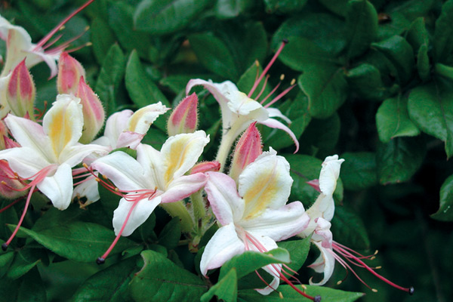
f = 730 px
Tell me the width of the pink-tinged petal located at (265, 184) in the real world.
0.021 metres

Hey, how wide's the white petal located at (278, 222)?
0.012 metres

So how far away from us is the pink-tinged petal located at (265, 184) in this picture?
0.292 metres

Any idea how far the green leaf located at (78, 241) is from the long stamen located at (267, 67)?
0.129 metres

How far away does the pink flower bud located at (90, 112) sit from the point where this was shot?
0.326 metres

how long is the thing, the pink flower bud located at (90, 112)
0.029 metres

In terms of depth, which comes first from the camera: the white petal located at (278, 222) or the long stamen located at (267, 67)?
The white petal

